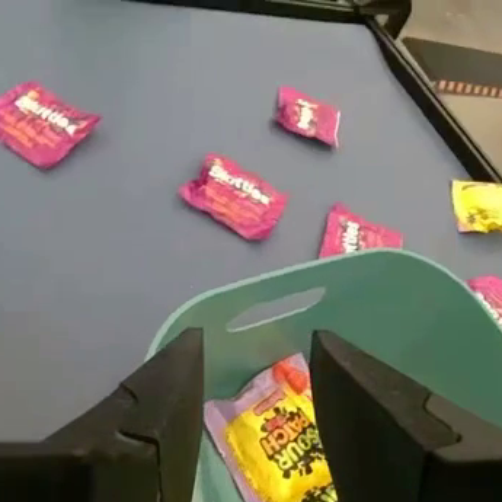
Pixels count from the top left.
Query: Of two statements, 'the green bin located at column 396, row 304 is left of the centre' and 'the green bin located at column 396, row 304 is right of the centre', which is false, the second or the first?
Result: The first
Query: For a grab at the centre of this view, which way would the grab be too far relative to the green bin located at column 396, row 304, right or left?
Result: Left
